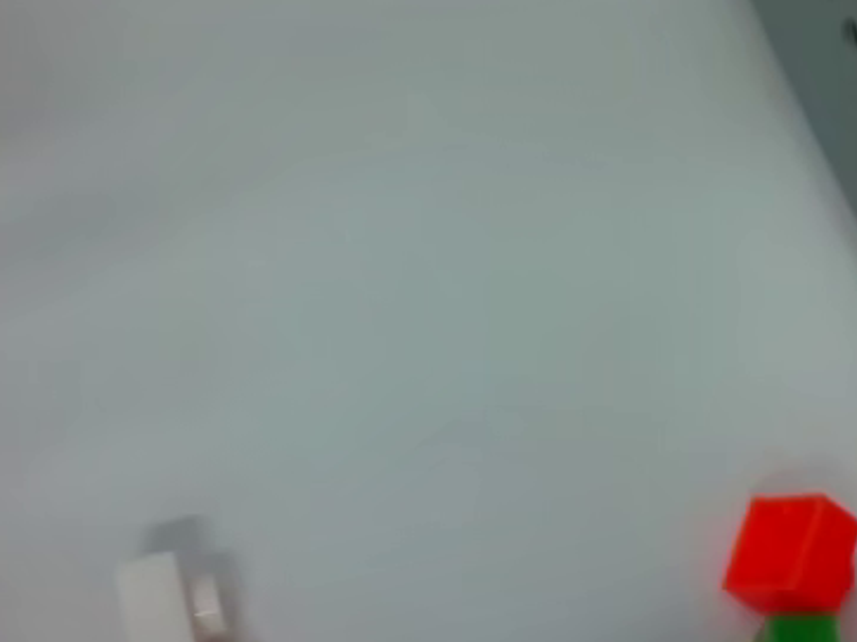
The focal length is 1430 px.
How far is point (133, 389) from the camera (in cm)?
23.7
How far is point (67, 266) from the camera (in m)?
0.247
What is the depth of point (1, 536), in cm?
22.7
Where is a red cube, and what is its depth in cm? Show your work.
Position in the image: (796, 546)
Edges: (732, 554), (853, 554)
Span in pixels = 853 - 732 = 121 px
Physical span: about 1.8 cm
Distance = focal length * physical span / span in pixels = 1430 * 1.8 / 121 = 21.3 cm
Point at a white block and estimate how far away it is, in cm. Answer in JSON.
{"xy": [155, 600], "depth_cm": 21.4}
